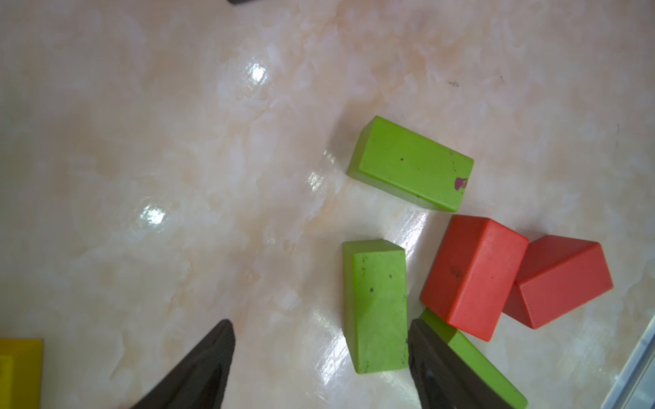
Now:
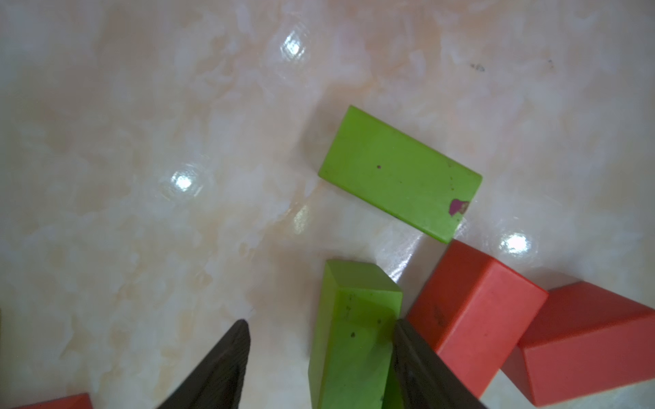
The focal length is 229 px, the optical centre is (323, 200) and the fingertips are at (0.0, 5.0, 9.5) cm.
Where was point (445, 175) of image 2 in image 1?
[448, 161]
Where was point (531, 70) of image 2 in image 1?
[490, 85]
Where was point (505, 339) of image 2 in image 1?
[506, 278]
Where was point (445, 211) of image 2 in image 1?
[452, 187]
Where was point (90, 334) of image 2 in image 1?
[143, 348]
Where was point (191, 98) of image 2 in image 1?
[232, 120]
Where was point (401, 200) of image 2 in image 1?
[420, 183]
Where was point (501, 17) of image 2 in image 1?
[465, 48]
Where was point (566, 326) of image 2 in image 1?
[543, 264]
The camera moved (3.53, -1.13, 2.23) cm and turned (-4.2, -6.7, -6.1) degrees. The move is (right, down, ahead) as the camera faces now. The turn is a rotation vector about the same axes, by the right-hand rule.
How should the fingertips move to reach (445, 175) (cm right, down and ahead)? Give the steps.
Same point in image 1: (448, 161)
Lens distortion: small
With the camera's turn undone = (448, 161) rotated by (4.2, 6.7, 6.1) degrees = (492, 156)
Disparity in x = 492 − 445 = 47 px
Pixels from centre = 492 − 323 = 169 px
Depth = (focal length × move right − pixels from centre × move ahead) / disparity = (229 × 3.53 − 169 × 2.23) / 47 = (808.37 − 376.87) / 47 = 431.5 / 47 = 9.2 cm
Right of the camera = (x − centre x) × depth / focal length = (445 − 323) × 9.2 / 229 = 4.9 cm
Down from the camera = (y − centre y) × depth / focal length = (175 − 200) × 9.2 / 229 = -1.0 cm
Offset = (right, down, depth) − fingertips = (4.9, -1.0, 9.2) − (0.0, 5.0, 9.5) = (4.9, -6.0, -0.3) cm
Would closing now pinch that exact spot? no
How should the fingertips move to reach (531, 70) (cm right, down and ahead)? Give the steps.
Same point in image 1: (490, 85)
Lens distortion: small
With the camera's turn undone = (490, 85) rotated by (4.2, 6.7, 6.1) degrees = (558, 72)
Disparity in x = 558 − 531 = 27 px
Pixels from centre = 558 − 323 = 235 px
Depth = (focal length × move right − pixels from centre × move ahead) / disparity = (229 × 3.53 − 235 × 2.23) / 27 = (808.37 − 524.05) / 27 = 284.32 / 27 = 10.5 cm
Right of the camera ≈ 9.6 cm
Down from the camera ≈ -5.6 cm
Offset = (right, down, depth) − fingertips = (9.6, -5.6, 10.5) − (0.0, 5.0, 9.5) = (9.6, -10.6, 1.0) cm
Would closing now pinch that exact spot? no
